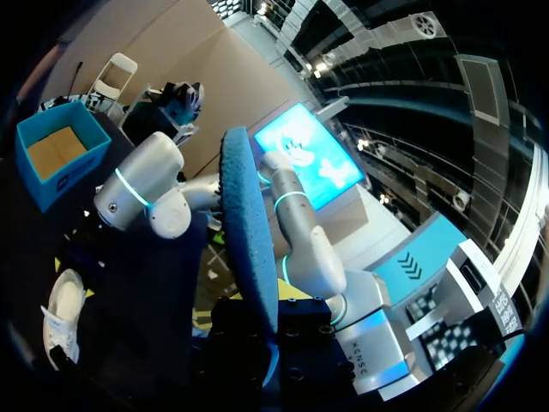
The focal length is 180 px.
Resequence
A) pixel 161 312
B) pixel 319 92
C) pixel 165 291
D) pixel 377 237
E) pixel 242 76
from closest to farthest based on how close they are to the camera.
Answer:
pixel 161 312
pixel 165 291
pixel 242 76
pixel 377 237
pixel 319 92

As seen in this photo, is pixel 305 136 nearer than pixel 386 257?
Yes

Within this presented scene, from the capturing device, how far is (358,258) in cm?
258.2

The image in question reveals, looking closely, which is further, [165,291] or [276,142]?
[276,142]

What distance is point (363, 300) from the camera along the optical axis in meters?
0.438

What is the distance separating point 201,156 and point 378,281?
7.444ft

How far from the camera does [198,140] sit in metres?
2.023

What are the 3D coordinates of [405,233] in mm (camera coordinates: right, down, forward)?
(2111, 375, 2327)

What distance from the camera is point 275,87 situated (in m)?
1.828

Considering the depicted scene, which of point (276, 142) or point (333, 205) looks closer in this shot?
point (276, 142)

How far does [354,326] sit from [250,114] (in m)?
2.213

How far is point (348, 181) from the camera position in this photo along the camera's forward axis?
1530 millimetres

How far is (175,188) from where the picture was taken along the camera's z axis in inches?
11.70

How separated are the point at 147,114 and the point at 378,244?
3.636 metres

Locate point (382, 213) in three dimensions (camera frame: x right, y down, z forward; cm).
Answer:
(192.9, 5.1, 280.4)

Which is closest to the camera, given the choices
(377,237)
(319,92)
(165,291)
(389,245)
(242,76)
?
(165,291)

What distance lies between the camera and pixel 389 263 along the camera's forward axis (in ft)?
5.781

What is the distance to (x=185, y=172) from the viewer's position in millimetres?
2189

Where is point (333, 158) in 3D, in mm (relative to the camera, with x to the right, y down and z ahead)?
(555, -480, 1568)

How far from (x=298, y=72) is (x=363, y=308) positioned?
6884 millimetres

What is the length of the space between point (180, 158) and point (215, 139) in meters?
1.992

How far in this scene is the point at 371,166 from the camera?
591.9 cm

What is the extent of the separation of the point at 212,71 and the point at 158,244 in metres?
2.112
